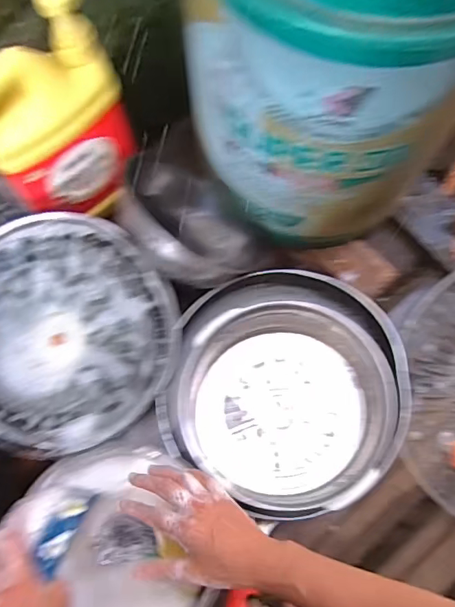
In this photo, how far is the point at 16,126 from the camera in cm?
50.5

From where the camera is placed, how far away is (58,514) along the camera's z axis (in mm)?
387

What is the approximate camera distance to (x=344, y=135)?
1.429 feet

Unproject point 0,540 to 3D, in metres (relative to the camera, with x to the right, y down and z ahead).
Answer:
(-0.192, 0.200, 0.361)

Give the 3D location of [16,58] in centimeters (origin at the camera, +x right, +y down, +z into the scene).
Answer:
(-19.2, -21.1, 48.3)

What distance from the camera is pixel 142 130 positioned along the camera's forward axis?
0.655 m

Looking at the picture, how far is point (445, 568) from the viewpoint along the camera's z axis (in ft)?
1.688

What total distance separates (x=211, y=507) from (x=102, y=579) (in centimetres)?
18.8

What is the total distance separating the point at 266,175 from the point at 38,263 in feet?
0.884

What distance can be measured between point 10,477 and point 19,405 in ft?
0.341

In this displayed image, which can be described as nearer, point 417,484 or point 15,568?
point 15,568

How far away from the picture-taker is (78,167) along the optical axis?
0.558 metres

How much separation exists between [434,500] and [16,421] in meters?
0.483

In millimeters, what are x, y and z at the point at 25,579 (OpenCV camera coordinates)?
(-167, 226, 346)

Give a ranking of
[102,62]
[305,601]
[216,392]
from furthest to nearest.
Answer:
[216,392] → [102,62] → [305,601]

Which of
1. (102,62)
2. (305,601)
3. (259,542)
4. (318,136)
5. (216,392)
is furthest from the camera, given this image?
(216,392)

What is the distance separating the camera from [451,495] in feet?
1.755

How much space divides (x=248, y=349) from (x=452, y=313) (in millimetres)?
250

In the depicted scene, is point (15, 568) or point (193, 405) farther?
point (193, 405)

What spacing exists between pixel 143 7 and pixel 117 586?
637mm

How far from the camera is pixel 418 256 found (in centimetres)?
64.8

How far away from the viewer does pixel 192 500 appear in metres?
0.401

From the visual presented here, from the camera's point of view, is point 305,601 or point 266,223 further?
point 266,223
